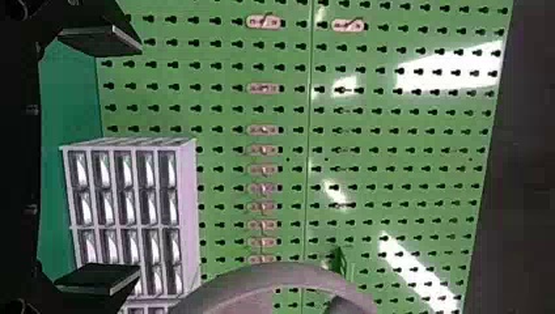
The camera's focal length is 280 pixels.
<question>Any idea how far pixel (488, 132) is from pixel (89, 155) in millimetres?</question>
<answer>941 millimetres</answer>
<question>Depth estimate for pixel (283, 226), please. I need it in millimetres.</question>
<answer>749 millimetres</answer>
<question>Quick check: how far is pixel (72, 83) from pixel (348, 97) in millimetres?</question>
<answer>605 millimetres</answer>
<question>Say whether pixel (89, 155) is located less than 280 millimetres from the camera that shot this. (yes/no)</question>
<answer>no</answer>
